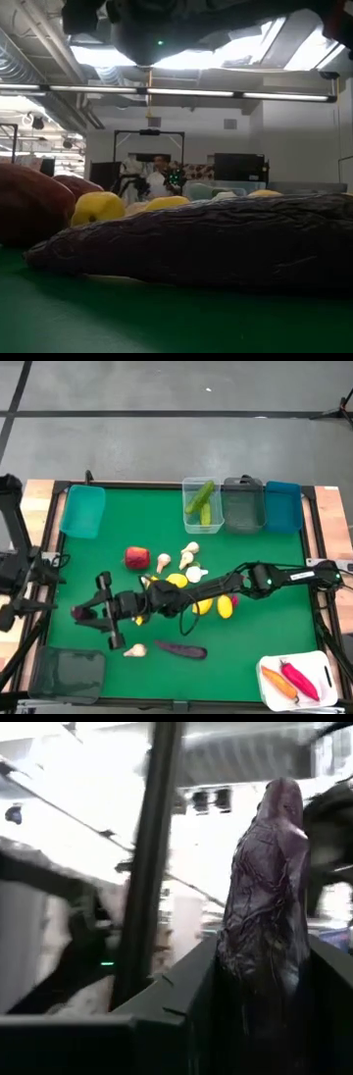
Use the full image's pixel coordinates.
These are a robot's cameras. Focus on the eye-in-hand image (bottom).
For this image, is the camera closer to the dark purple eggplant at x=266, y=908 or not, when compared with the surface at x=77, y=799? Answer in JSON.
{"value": true}

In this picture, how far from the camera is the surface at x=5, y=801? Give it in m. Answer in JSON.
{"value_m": 3.12}

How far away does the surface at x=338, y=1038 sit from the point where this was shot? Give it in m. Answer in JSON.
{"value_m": 0.07}

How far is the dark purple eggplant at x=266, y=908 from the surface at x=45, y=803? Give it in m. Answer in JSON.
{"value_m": 3.34}

